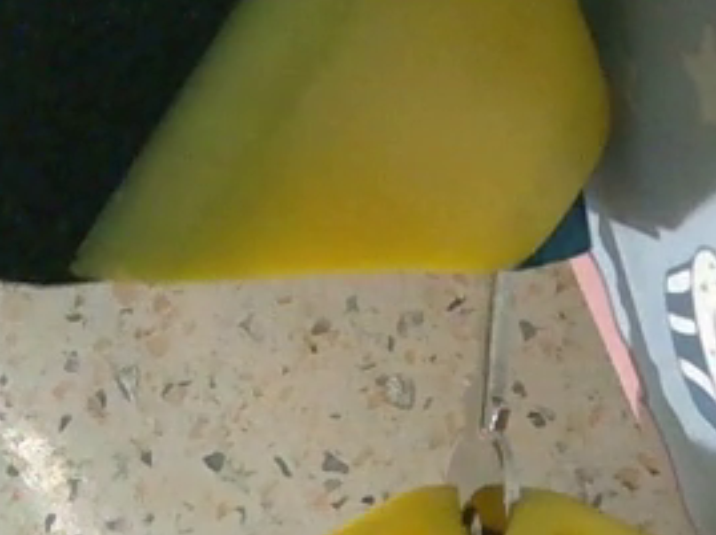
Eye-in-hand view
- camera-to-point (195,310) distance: 0.165 meters.
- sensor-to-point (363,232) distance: 0.063 meters.
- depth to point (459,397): 0.152 meters.
